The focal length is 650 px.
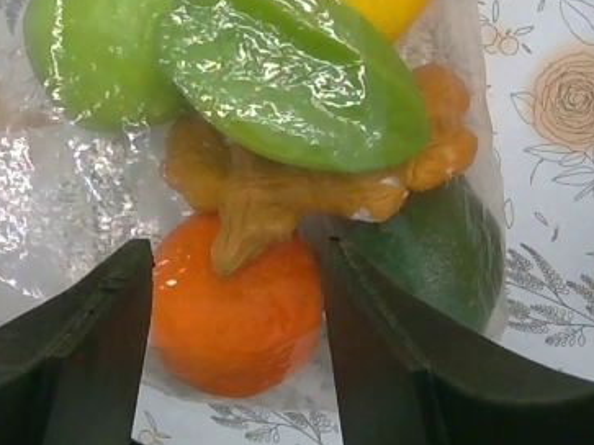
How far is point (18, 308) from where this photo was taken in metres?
0.317

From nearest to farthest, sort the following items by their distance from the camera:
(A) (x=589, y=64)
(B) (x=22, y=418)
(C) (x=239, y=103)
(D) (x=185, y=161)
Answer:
(B) (x=22, y=418)
(C) (x=239, y=103)
(D) (x=185, y=161)
(A) (x=589, y=64)

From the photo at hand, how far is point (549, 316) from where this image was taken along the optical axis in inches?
11.58

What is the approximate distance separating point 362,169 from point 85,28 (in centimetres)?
11.3

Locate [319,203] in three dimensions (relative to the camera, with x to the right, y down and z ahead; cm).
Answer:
(0.8, -0.7, 23.4)

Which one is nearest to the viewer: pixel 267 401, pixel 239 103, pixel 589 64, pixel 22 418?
pixel 22 418

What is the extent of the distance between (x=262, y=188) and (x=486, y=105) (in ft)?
0.380

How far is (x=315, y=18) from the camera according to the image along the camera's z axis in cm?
20.4

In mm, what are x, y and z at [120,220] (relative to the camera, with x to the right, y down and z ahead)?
(-85, -1, 303)

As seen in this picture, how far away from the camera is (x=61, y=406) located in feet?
0.252

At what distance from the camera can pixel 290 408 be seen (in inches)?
12.22

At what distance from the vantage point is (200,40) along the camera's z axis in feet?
0.675

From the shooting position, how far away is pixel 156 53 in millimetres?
214

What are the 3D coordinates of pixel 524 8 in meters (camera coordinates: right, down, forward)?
(0.098, -0.092, 0.279)

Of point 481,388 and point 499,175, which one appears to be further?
point 499,175

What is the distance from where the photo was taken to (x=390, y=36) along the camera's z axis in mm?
231

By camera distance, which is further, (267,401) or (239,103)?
(267,401)

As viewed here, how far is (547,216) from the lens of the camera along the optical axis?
0.948ft

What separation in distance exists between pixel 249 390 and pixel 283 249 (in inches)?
2.14

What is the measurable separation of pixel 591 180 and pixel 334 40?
5.74 inches

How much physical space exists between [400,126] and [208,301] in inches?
3.53

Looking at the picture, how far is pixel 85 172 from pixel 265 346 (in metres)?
0.131

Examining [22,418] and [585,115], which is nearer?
[22,418]
